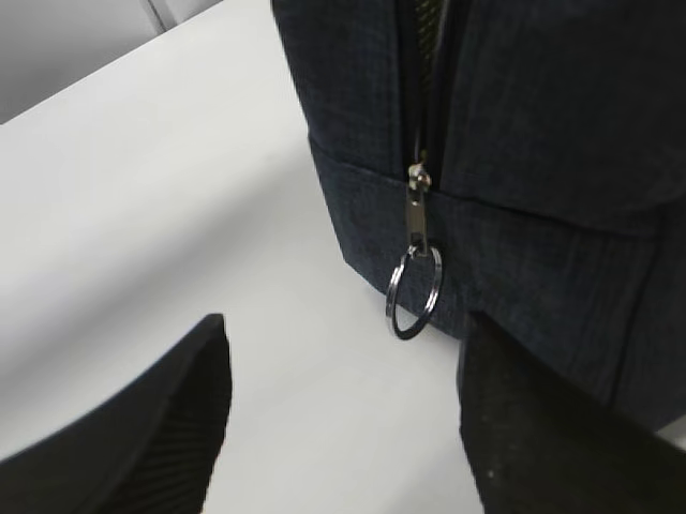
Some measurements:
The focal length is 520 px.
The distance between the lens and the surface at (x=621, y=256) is 12.0 centimetres.
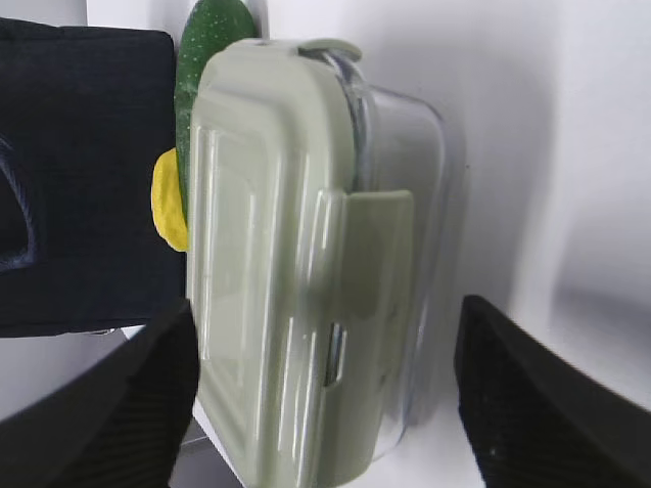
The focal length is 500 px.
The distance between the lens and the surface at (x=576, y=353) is 12.9 centimetres.
